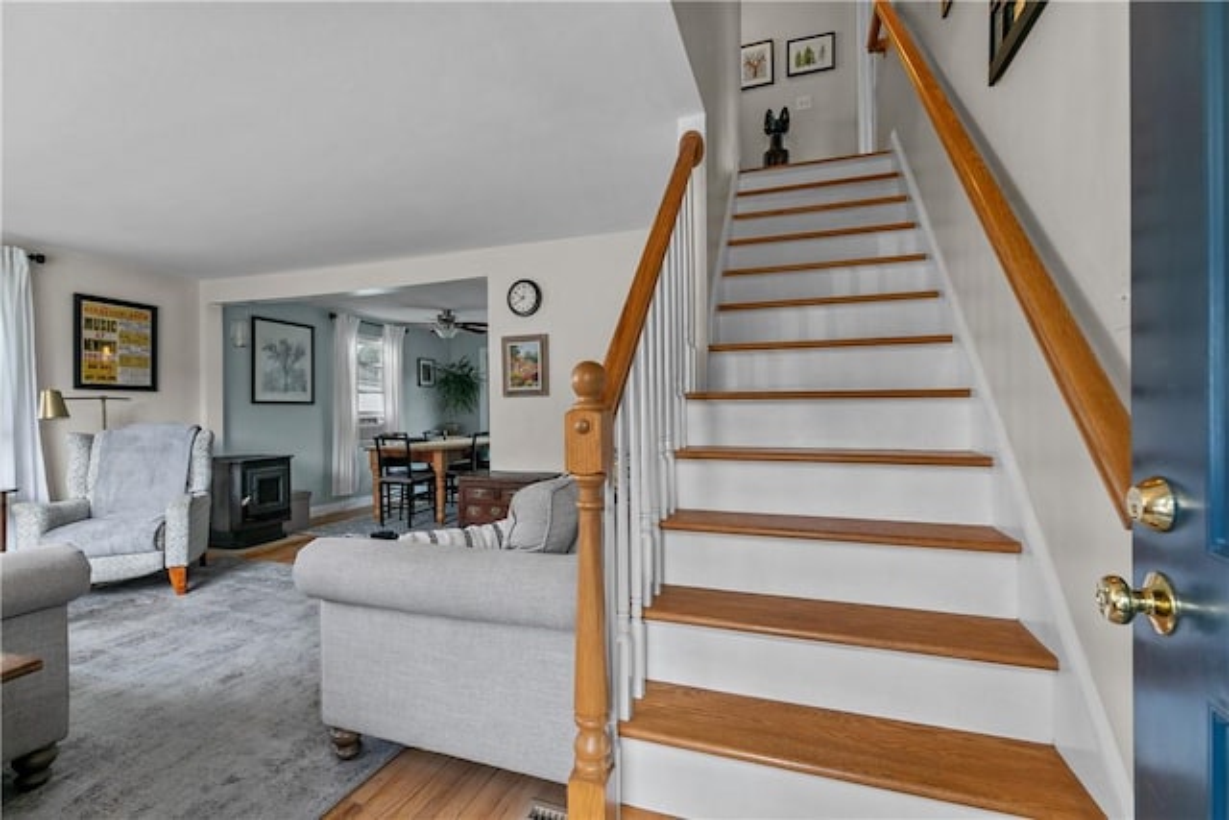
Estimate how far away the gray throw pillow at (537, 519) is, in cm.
193.8
